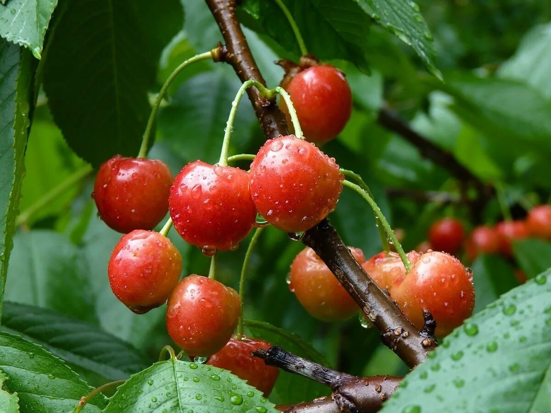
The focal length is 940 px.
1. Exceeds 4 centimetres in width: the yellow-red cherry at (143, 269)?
no
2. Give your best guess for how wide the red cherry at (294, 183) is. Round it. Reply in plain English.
A grasp on the red cherry at (294, 183) requires a jaw opening of about 2 centimetres.
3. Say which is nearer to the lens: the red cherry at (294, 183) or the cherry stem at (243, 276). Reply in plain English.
Measured from the camera, the closer of the red cherry at (294, 183) and the cherry stem at (243, 276) is the red cherry.
